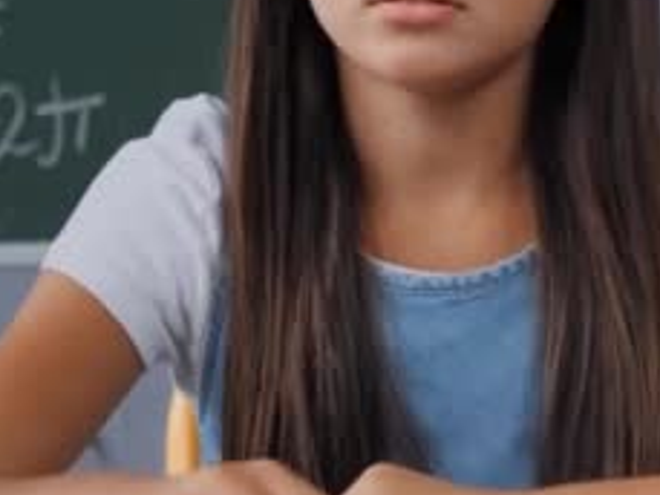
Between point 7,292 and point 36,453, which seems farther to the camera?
point 7,292

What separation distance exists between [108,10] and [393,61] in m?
1.20

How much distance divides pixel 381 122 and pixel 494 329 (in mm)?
146

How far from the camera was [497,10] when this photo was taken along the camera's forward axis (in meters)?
1.09

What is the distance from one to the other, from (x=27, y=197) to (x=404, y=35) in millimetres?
1227

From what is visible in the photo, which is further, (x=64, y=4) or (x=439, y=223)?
(x=64, y=4)

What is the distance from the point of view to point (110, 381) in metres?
1.18

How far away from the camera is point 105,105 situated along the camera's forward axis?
88.2 inches

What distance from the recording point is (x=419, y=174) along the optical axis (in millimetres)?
1249

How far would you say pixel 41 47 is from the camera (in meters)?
2.24

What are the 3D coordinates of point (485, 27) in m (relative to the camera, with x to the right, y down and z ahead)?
(0.09, -0.12, 1.09)

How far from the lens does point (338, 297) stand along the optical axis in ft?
3.97

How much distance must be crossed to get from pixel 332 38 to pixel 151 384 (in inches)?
45.4

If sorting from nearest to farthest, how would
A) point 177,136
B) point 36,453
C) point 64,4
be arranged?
point 36,453 < point 177,136 < point 64,4

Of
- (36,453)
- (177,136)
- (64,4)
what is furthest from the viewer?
(64,4)

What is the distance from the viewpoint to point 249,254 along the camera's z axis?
1.22 metres

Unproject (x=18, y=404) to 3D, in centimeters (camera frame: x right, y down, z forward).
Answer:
(-17, 8, 110)

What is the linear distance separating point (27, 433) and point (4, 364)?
51 mm

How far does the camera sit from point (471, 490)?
2.72ft

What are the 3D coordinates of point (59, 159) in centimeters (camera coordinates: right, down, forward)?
(-30, -10, 224)

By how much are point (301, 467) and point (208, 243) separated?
0.15 meters

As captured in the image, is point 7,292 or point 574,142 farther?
point 7,292

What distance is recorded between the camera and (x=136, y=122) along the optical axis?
7.36 ft
